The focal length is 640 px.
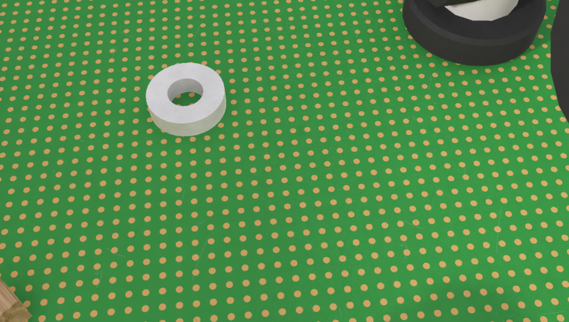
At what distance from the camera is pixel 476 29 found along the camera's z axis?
1.920 ft

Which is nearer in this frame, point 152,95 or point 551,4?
point 152,95

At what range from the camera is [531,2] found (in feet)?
1.982

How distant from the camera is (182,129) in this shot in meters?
0.555

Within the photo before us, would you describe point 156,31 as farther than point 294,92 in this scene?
Yes

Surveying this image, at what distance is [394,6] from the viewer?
65.3 centimetres

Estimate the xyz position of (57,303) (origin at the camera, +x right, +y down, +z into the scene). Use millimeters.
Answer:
(-171, 107, 480)

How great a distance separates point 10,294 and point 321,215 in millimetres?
239

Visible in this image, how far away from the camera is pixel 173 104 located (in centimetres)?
56.0

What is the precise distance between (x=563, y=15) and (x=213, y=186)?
297 millimetres

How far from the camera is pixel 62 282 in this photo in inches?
19.26

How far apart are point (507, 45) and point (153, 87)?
0.324 meters

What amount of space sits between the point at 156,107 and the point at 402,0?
28.0 centimetres

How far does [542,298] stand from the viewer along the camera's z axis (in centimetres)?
47.8

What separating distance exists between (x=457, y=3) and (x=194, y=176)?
10.86 inches

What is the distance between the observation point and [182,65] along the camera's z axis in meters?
0.585

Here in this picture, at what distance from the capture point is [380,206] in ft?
1.717

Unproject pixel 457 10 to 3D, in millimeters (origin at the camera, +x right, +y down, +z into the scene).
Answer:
(160, -139, 591)

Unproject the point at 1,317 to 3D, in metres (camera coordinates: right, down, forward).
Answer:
(-0.198, 0.110, 0.446)

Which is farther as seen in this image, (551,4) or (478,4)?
(551,4)

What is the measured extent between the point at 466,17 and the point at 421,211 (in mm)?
197
